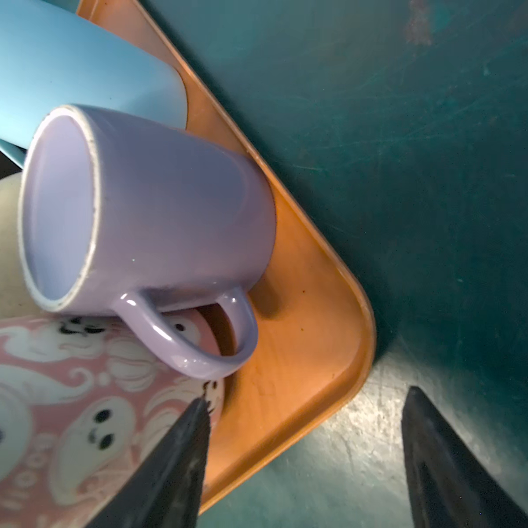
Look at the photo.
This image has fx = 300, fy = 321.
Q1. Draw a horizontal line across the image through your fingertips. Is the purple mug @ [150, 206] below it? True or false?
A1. False

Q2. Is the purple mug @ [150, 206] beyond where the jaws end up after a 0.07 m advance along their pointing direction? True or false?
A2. False

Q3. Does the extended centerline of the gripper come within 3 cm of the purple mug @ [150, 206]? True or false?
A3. False

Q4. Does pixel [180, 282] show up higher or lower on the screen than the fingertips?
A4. Higher

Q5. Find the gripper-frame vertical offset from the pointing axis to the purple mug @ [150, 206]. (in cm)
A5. up by 5.1

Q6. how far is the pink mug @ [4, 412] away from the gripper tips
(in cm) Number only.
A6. 8.5

